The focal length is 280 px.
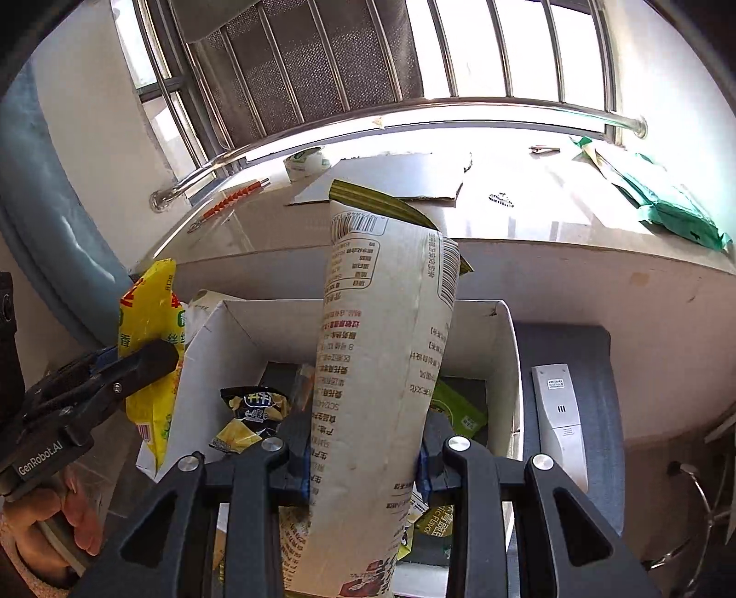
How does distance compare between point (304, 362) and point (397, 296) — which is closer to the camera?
point (397, 296)

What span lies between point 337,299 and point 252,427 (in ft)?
0.740

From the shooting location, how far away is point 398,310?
0.087 m

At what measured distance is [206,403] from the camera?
26.5 centimetres

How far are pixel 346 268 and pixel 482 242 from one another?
0.698 feet

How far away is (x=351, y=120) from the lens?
1.825 feet

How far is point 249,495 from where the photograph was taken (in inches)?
2.23

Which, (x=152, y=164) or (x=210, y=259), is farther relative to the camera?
(x=152, y=164)

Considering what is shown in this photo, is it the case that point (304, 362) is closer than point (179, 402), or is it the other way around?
point (179, 402)

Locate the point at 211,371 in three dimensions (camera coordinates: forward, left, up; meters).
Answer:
(0.275, 0.166, -0.059)

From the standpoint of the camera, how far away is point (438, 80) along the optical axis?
0.445 metres

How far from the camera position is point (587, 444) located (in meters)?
0.195

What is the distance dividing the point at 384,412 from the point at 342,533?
0.044 m

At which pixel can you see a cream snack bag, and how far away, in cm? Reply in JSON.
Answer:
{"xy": [382, 368], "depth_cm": 8.1}

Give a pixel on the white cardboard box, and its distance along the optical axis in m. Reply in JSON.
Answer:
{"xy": [502, 350], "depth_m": 0.202}

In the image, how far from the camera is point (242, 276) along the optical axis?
38.9cm

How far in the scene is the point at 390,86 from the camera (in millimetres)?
481

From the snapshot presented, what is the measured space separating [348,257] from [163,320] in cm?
9.8

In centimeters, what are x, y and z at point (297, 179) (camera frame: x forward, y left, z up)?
(52.7, 13.4, 28.7)
